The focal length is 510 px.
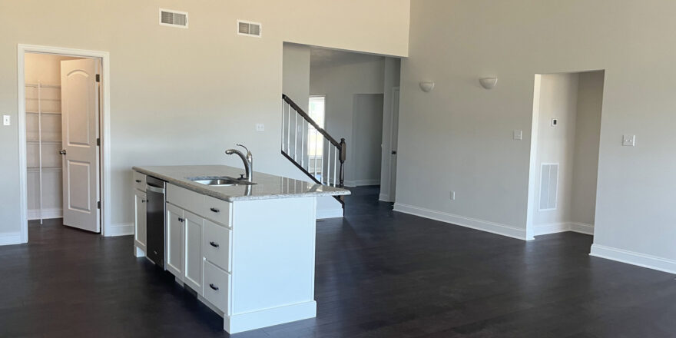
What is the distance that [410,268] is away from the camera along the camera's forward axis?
15.5 feet

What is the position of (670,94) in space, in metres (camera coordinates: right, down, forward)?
(3.18, -0.71, 4.85)

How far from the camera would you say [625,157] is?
5.20 meters

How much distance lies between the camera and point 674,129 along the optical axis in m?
4.84

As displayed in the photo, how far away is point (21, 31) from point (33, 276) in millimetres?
2599

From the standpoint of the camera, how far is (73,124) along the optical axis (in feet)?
19.7

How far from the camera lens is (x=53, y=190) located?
266 inches

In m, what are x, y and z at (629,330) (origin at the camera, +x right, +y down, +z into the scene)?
(1.94, 1.07, 3.36)

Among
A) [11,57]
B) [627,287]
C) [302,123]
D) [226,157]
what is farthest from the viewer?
[302,123]

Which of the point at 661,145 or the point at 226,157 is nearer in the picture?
the point at 661,145

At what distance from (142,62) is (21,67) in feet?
3.87

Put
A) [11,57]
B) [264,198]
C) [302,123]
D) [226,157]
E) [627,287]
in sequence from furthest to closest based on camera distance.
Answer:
[302,123] > [226,157] > [11,57] > [627,287] > [264,198]

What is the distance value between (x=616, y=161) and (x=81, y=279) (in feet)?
17.1

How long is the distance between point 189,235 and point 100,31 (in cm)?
314

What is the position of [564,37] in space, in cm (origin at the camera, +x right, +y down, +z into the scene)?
(258, -150, 577)

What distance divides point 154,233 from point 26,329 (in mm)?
1321

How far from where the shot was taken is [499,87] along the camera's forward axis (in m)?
6.49

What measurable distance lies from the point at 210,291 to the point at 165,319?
13.0 inches

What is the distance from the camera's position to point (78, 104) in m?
5.91

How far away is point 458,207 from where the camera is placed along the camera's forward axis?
7.07 metres

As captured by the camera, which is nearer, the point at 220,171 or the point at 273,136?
the point at 220,171

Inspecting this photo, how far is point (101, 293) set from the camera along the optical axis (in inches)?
148

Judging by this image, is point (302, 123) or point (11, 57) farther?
point (302, 123)
